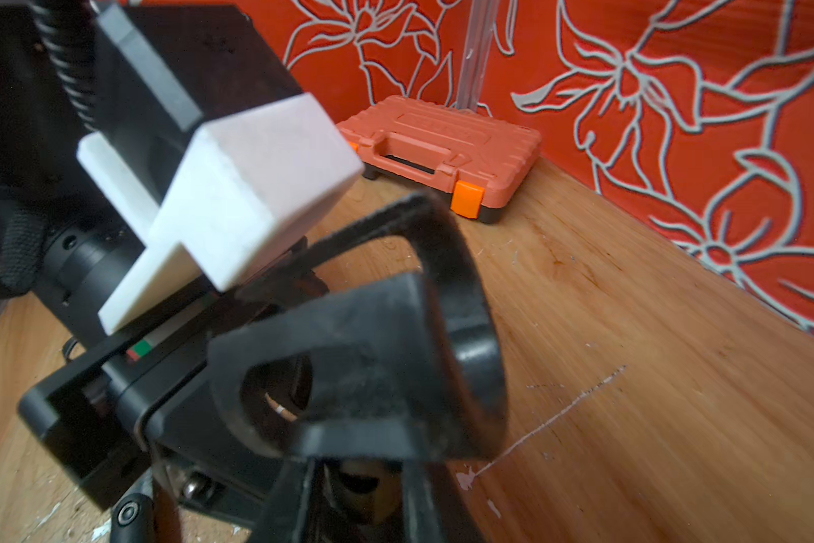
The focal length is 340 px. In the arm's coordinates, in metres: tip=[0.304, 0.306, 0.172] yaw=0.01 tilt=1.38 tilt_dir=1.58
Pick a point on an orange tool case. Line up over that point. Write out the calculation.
Orange tool case: pixel (465, 153)
Going straight down, the gripper lands: below the picture
Offset right in the picture ≈ 0.132 m
Offset up in the picture ≈ 0.384 m
Picture right, in the arm's axes = (cos(yaw), sin(yaw)) = (cos(0.01), sin(0.01)) = (1.000, 0.010)
Picture up, in the arm's axes = (-sin(yaw), cos(yaw)) = (-0.010, 1.000)
Move = offset right × picture right + offset up × picture up = 0.132 × (1.000, 0.010) + 0.384 × (-0.010, 1.000) = (0.128, 0.385) m
New position = tip + move = (0.304, 0.306) + (0.128, 0.385) = (0.432, 0.691) m
Distance to move = √(0.128² + 0.385²) = 0.406 m
Already lined up (within 0.02 m)? 0.406 ≥ 0.02, so no
